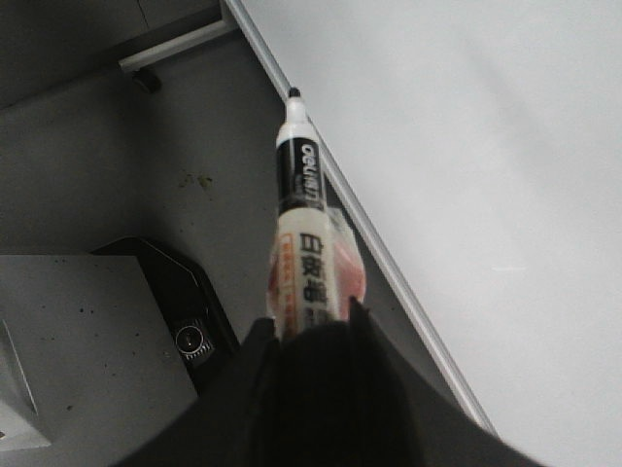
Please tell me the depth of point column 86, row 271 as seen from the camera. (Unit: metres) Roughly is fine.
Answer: 0.70
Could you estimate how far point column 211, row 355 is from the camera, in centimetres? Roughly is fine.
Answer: 91
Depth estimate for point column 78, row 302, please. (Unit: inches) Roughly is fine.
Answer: 25
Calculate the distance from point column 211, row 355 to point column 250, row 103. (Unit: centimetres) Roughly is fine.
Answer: 63
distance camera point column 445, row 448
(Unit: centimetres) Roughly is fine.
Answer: 6
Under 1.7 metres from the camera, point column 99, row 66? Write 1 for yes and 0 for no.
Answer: 1
